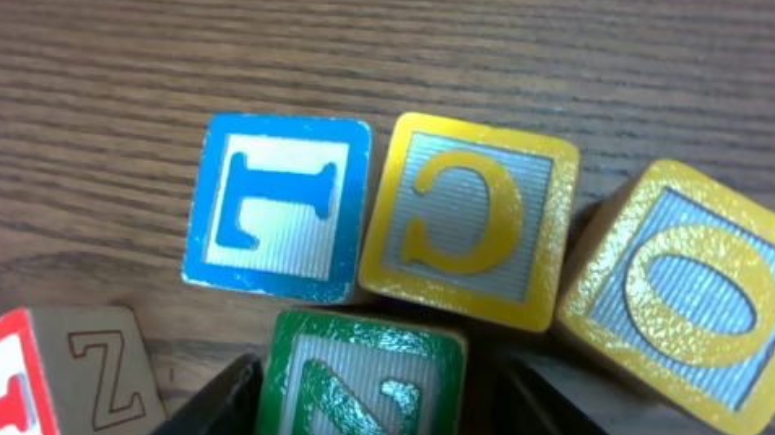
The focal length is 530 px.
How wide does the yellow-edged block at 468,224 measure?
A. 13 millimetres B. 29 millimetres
B.
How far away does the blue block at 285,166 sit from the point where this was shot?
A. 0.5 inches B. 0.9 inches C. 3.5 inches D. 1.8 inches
C.
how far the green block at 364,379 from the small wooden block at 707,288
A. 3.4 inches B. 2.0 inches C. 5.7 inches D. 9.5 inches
B.
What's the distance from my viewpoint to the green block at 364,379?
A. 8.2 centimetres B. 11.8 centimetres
A.
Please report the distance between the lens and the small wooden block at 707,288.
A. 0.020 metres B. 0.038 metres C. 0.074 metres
C.
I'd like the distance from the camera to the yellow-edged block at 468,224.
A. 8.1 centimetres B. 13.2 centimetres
A.
